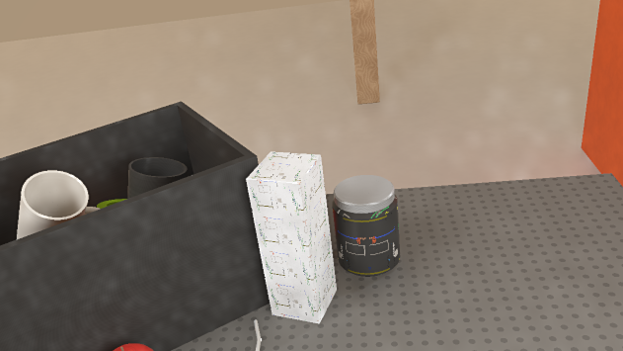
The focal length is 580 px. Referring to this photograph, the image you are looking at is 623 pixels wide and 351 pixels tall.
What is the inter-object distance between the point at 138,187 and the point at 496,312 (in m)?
0.486

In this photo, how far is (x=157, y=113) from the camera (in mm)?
872

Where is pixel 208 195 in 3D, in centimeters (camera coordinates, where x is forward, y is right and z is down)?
(68.0, -12.1, 2.3)

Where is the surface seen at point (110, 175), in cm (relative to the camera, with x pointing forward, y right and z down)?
(86.6, -30.5, 0.0)

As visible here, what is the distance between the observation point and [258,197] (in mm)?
678

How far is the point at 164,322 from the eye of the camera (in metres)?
0.711

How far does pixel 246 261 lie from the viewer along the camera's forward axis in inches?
29.33

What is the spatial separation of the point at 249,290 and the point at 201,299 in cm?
6.7

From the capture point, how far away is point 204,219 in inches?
27.11

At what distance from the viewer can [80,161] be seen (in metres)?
0.835

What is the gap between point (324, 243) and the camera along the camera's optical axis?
29.12 inches

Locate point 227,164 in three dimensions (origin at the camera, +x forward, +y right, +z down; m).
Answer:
(0.685, -0.099, -0.013)

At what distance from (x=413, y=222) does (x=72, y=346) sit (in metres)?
0.528

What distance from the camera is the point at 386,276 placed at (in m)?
0.817

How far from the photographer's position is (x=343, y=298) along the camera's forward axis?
0.786m
